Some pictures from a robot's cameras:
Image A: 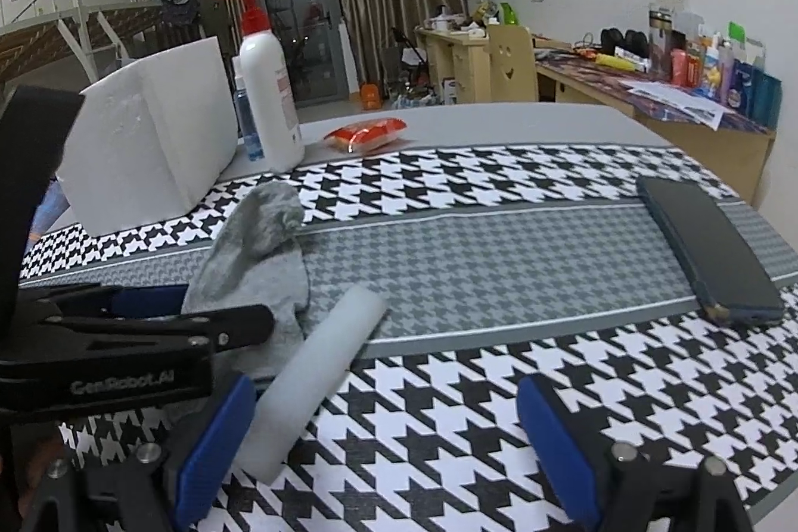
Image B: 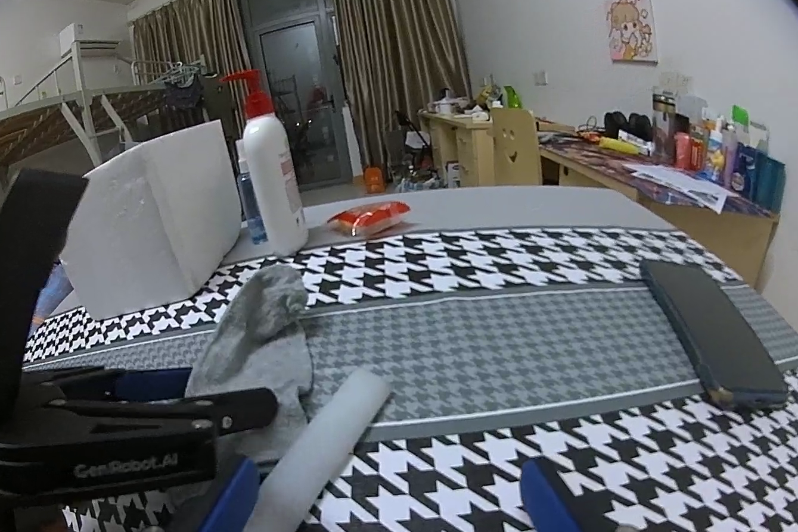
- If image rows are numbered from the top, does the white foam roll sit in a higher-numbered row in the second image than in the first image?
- yes
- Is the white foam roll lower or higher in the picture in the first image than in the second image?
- higher
